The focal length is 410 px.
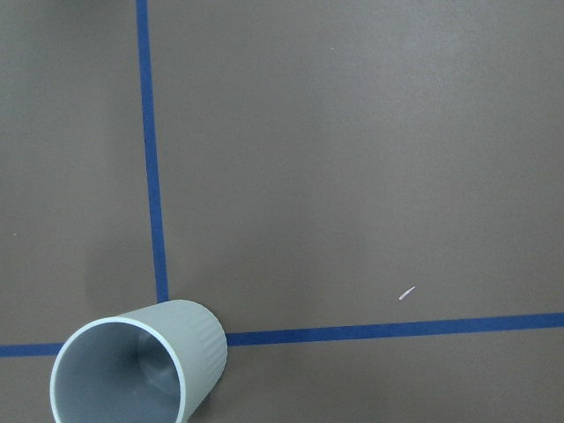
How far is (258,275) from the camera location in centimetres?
31.7

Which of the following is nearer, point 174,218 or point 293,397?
point 293,397

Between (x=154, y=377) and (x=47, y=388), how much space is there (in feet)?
0.324

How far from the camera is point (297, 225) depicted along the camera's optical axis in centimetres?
31.5

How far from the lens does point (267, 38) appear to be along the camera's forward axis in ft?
1.074

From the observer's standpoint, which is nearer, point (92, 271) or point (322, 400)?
point (322, 400)

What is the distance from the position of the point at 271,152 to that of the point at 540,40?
214 mm

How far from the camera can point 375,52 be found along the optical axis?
0.314 m

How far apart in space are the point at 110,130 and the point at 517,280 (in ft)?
1.105

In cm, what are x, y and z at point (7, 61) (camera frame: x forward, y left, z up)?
(36.1, 24.5, 13.3)

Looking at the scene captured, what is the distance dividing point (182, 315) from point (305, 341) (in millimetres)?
95

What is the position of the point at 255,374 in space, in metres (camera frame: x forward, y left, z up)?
(0.312, 0.021, -0.126)

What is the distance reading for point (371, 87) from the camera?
1.026 ft

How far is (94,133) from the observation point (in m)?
0.344

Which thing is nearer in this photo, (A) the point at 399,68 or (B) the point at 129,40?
(A) the point at 399,68

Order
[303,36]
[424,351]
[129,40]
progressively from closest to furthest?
[424,351] → [303,36] → [129,40]

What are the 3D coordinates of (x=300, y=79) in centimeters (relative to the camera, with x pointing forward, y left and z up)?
(32.1, -1.3, 10.3)

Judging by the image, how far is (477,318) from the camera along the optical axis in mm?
292

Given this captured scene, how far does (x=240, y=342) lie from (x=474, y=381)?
173 millimetres

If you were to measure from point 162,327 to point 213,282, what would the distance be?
0.083 meters

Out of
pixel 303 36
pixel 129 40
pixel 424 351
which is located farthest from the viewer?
pixel 129 40

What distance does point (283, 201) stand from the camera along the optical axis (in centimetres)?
31.7

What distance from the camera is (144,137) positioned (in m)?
0.337
